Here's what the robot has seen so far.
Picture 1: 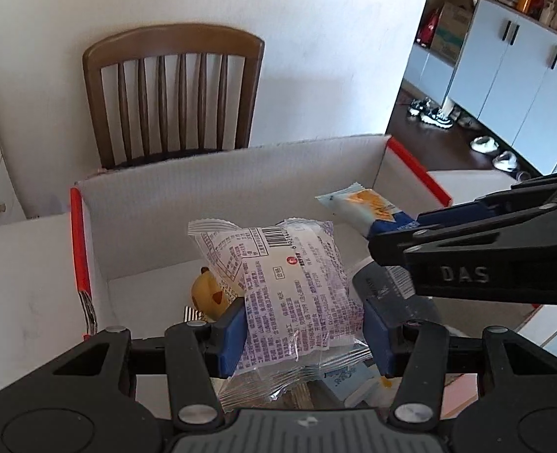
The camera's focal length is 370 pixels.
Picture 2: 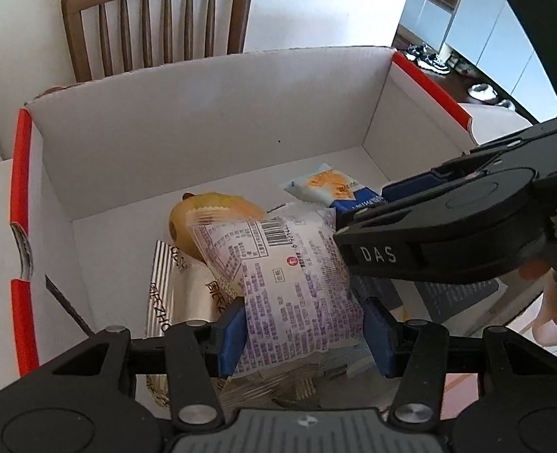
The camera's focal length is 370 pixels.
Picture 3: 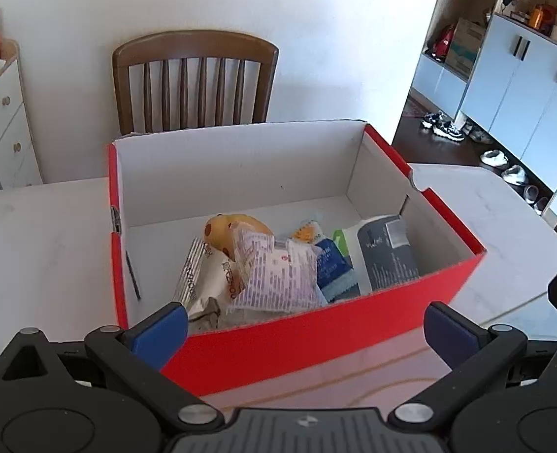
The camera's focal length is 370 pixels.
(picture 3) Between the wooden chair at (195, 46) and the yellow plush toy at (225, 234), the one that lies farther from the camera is the wooden chair.
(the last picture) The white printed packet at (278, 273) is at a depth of 267 millimeters.
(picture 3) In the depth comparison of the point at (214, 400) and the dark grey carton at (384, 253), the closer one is the point at (214, 400).
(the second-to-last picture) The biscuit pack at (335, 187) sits 233 millimeters from the camera.
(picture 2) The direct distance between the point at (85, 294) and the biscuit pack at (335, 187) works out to 182 millimeters.
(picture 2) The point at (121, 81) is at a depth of 195 millimeters.
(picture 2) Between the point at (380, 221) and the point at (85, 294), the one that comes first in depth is the point at (380, 221).
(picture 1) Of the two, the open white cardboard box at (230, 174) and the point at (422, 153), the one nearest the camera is the open white cardboard box at (230, 174).
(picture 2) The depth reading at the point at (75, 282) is 205 millimeters.
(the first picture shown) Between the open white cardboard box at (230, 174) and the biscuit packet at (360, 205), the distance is 116 millimeters.
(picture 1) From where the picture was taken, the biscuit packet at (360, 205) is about 216 millimeters away.
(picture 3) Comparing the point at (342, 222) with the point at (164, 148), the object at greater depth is the point at (342, 222).
